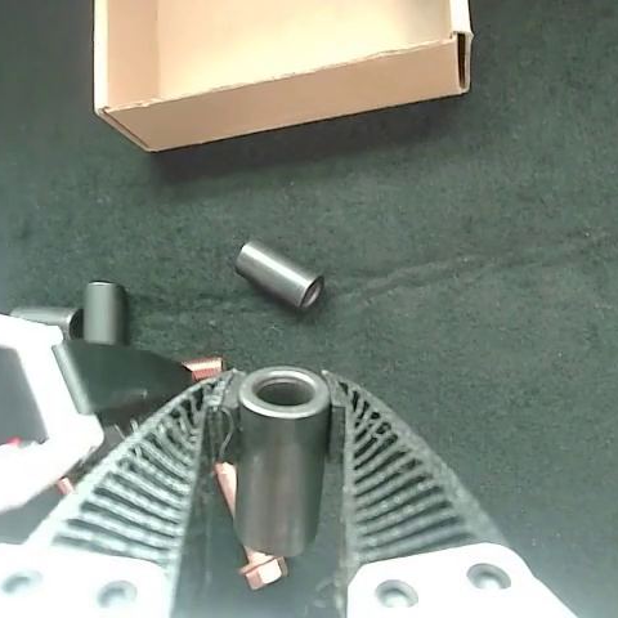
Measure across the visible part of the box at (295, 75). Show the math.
Actual size: about 15.3 cm
Edges: (94, 75), (469, 75)
Size in the image = 469 - 94 = 375 px
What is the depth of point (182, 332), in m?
0.27
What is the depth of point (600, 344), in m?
0.22
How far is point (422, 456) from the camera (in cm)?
10.1
